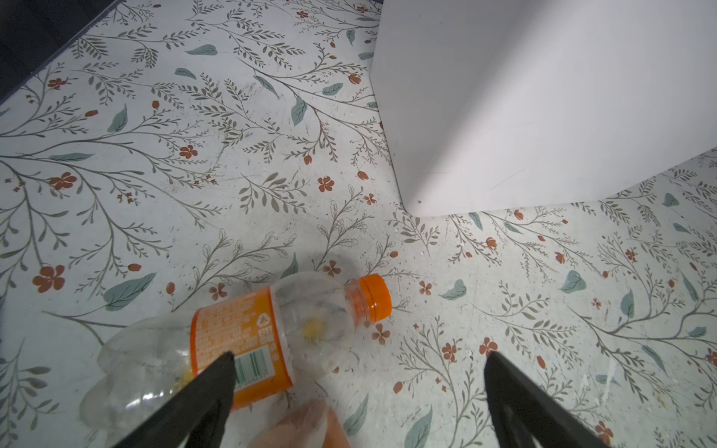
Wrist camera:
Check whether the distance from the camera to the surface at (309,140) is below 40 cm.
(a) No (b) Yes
b
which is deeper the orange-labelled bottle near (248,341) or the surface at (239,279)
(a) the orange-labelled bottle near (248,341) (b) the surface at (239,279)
b
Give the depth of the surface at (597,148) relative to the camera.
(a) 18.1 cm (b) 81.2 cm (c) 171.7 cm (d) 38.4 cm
a
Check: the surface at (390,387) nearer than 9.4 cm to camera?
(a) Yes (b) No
b
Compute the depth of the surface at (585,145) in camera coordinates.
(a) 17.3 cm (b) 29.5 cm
a
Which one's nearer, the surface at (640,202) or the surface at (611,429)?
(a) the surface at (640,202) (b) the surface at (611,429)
b
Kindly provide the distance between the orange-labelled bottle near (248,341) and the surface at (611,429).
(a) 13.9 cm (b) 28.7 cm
b
